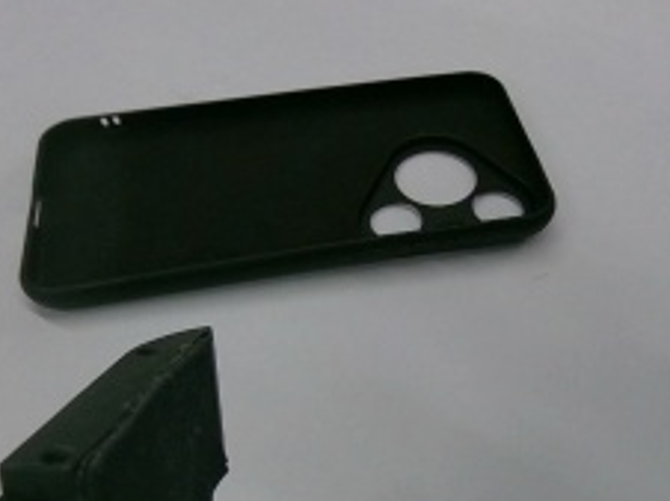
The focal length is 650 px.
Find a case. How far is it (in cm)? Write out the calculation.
Pixel: (280, 188)
Opposite edges: (28, 218), (532, 147)
Apparent size = sqrt((532 - 28)^2 + (218 - 147)^2) = 509 px
Physical size: about 17.3 cm
Distance from the camera = focal length * physical size / apparent size = 650 * 17.3 / 509 = 22.1 cm
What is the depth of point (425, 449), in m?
0.17
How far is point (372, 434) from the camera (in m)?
0.18
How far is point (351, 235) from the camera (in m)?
0.21
